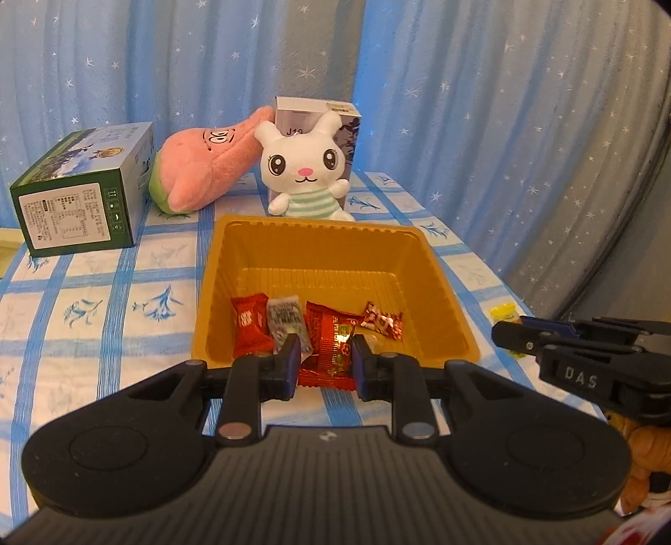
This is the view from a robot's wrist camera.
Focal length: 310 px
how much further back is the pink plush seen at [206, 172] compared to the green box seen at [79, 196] Something like 11.0 centimetres.
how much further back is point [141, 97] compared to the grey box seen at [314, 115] Something like 13.6 centimetres.
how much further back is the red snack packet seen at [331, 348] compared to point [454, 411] Something like 6.8 centimetres.
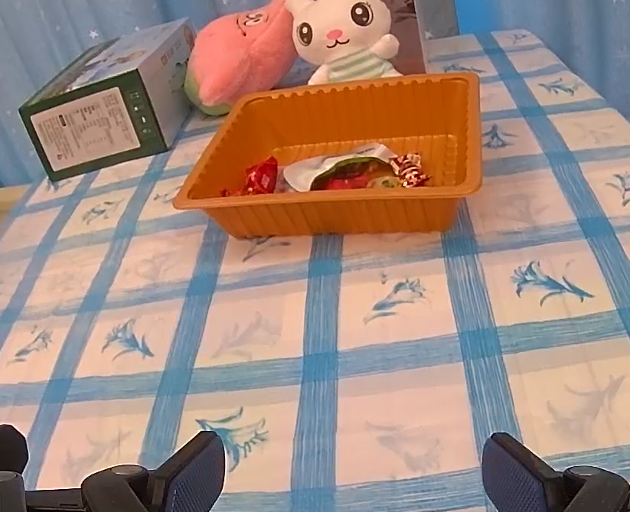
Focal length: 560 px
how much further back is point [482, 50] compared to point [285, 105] Something like 16.3 centimetres.
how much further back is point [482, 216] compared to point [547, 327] Something like 11.4 centimetres.
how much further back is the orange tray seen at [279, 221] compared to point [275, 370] Something like 10.0 centimetres.
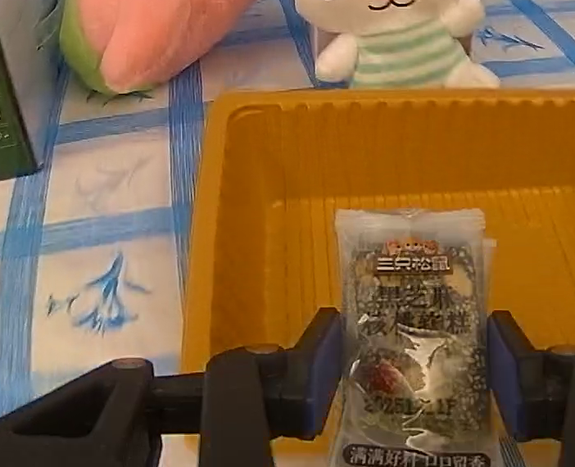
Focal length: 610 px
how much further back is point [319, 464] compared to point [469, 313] Something like 12.4 centimetres.
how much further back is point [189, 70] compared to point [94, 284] Something like 15.2 centimetres.
